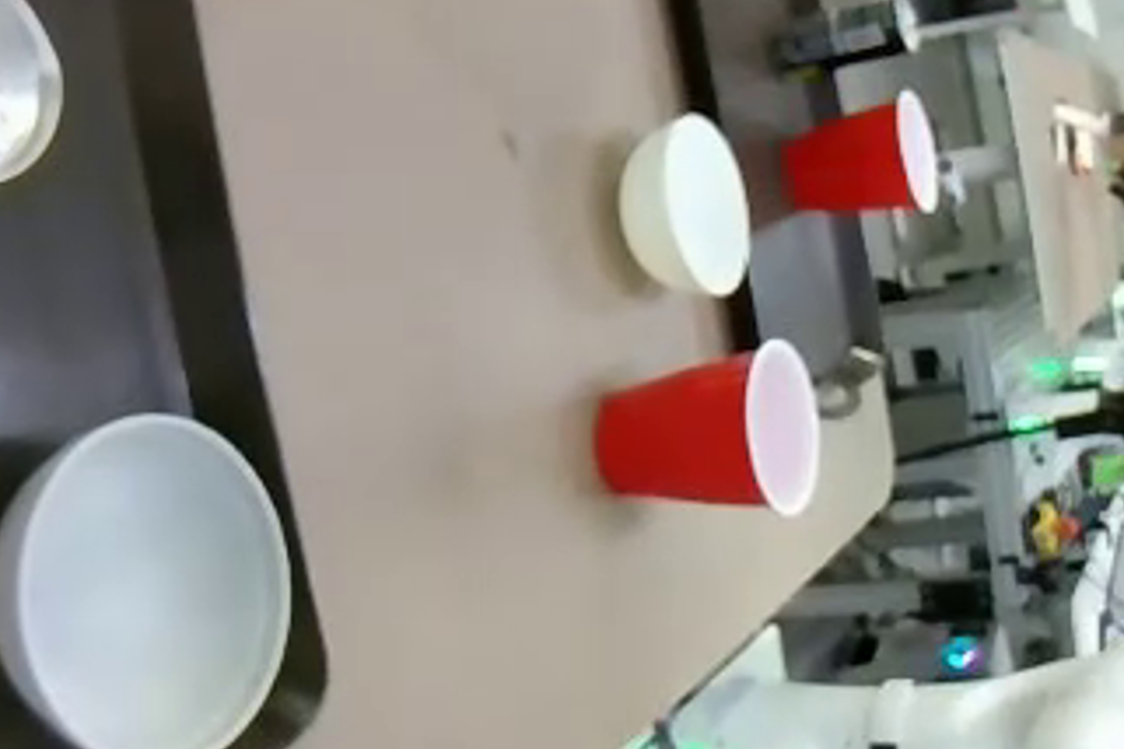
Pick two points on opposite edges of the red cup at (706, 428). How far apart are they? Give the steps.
Actual size ≈ 13.0 cm
Edge pixels: (597, 428), (817, 428)
Size in the image = 817 - 597 = 220 px
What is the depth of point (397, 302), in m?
0.590
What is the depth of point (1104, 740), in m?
0.906
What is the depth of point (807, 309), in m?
1.057
